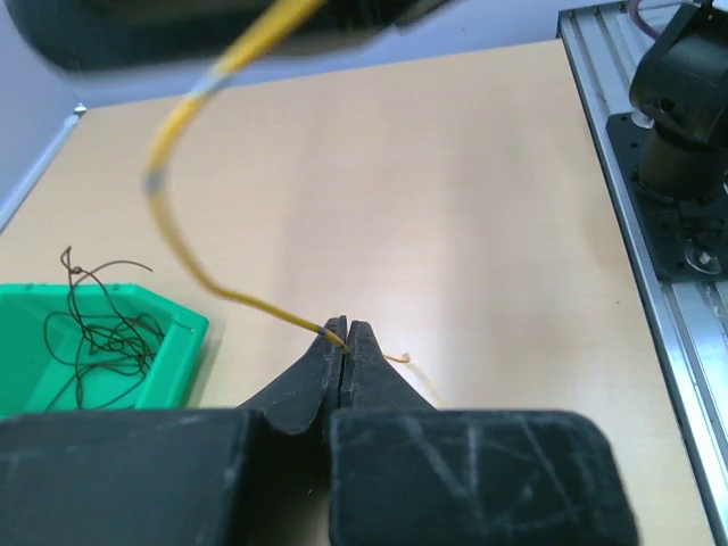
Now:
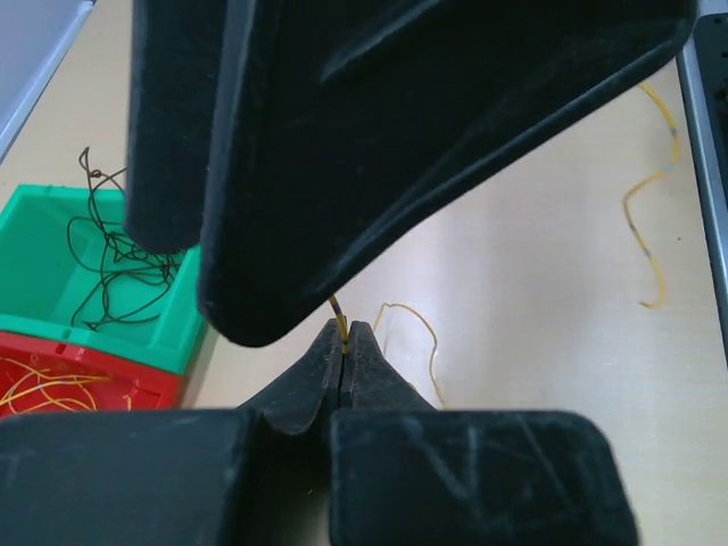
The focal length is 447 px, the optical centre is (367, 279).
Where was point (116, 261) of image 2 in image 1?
[92, 353]
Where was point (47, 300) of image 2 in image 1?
[18, 397]
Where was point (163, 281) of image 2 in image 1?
[138, 371]
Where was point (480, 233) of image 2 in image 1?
[440, 308]
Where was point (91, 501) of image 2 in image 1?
on the gripper
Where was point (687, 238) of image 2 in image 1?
[624, 301]
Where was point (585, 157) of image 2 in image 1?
[528, 235]
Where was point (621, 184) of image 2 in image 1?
[562, 257]
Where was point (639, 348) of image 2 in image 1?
[595, 407]
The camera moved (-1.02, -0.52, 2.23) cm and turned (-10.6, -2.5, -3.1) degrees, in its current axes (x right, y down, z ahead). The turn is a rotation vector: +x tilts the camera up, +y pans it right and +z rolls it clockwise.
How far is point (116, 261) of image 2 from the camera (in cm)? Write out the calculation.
Same point in image 1: (92, 353)
Lens distortion: small
Corrected for the turn = (92, 353) rotated by (10.6, 2.5, 3.1) degrees = (120, 255)
Shift in y = 255 − 261 = -6 px, too small to triangulate
Depth ≈ 40.7 cm
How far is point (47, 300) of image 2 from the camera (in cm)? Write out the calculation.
Same point in image 1: (18, 397)
Lens distortion: small
Corrected for the turn = (18, 397) rotated by (10.6, 2.5, 3.1) degrees = (54, 292)
Shift in y = 292 − 300 = -8 px, too small to triangulate
Depth ≈ 39.2 cm
